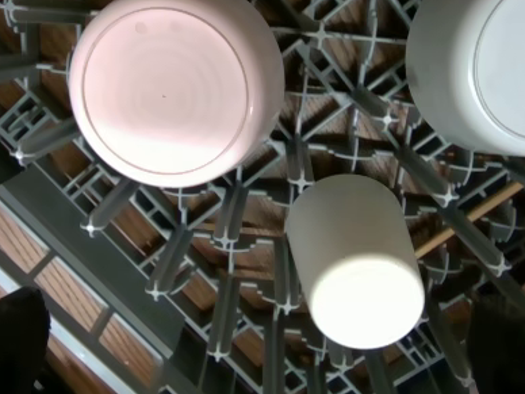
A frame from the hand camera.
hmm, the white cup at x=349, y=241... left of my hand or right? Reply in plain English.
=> With the gripper as reference, the white cup at x=349, y=241 sits to the right.
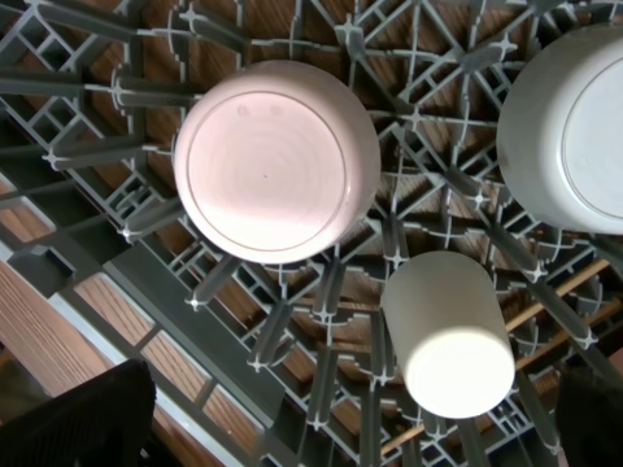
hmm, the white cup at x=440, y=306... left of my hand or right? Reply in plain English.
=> With the gripper as reference, the white cup at x=440, y=306 sits to the right.
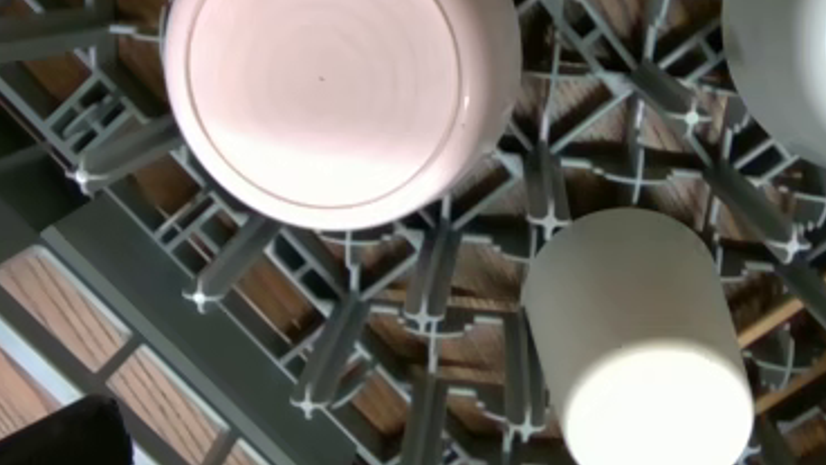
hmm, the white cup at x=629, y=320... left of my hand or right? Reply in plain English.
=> With the gripper as reference, the white cup at x=629, y=320 sits to the right.
